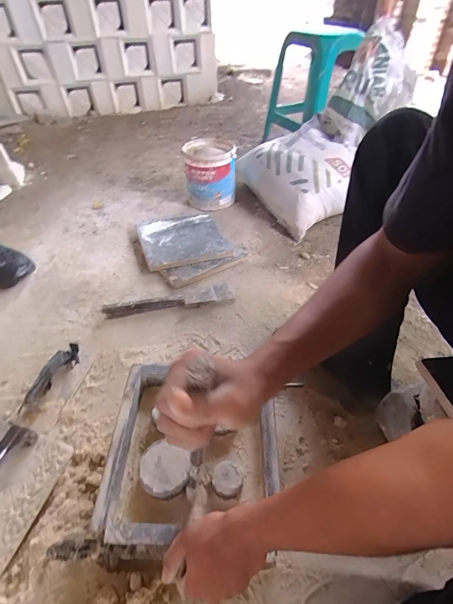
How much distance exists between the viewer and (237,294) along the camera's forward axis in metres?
0.846

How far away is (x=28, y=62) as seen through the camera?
1.635 m

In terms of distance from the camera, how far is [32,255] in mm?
908

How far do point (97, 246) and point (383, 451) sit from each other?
93.8 cm

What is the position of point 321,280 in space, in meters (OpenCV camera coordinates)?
(0.263, -0.060, 0.896)

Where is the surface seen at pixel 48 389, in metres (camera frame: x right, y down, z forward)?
(-0.340, 0.168, 0.620)

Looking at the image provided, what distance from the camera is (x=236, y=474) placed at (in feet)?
1.456

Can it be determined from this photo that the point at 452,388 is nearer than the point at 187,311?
Yes

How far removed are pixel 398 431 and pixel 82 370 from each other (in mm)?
615

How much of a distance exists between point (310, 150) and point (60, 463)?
3.417ft

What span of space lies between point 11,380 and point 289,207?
85.6 centimetres

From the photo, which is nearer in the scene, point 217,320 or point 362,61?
point 217,320

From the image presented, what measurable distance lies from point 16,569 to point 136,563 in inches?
6.52

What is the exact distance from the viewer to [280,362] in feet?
1.033

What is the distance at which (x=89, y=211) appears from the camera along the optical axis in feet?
3.686

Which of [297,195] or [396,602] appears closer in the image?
[396,602]

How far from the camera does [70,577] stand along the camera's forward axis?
419 mm

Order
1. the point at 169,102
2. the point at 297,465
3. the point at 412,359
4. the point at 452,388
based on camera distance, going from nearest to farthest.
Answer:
1. the point at 452,388
2. the point at 297,465
3. the point at 412,359
4. the point at 169,102

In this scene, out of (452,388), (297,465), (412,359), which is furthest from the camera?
(412,359)

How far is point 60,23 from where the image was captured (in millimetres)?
1724

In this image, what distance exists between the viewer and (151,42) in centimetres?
201.8

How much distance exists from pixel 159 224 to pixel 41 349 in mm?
510

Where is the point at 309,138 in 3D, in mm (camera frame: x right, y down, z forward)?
(266, -527, 1044)
